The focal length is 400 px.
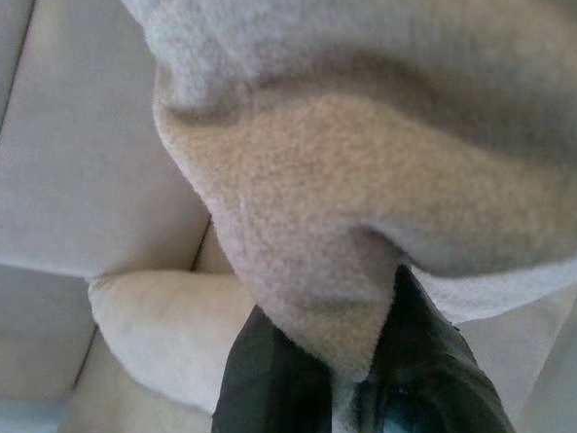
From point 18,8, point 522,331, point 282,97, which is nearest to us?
point 282,97

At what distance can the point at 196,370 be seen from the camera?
0.622m

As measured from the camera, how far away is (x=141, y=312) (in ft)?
2.261

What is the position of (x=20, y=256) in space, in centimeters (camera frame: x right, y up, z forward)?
(-48.4, -7.2, 72.3)

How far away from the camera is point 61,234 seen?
0.734 m

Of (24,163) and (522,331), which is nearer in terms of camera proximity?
(522,331)

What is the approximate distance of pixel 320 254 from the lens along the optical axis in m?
0.054

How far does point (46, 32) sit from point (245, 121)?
0.753 m

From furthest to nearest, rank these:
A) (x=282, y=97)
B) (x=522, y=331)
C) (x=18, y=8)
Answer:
(x=18, y=8) → (x=522, y=331) → (x=282, y=97)

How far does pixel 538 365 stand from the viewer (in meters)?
0.483

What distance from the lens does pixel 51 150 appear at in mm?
688

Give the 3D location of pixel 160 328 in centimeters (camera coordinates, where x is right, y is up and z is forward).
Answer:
(-21.1, -18.4, 65.4)

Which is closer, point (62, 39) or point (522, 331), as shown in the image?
point (522, 331)

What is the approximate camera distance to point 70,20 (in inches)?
25.54

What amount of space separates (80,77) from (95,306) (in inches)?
16.99

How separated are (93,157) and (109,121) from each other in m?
0.071

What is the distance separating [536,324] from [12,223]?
824 mm

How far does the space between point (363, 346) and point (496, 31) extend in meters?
0.053

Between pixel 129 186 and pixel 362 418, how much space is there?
0.760m

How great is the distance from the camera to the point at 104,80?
68.6cm

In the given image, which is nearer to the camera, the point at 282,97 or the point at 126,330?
the point at 282,97

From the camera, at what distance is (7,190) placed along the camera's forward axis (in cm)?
68.4

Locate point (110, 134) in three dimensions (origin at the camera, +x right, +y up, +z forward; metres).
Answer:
(-0.319, 0.146, 0.713)
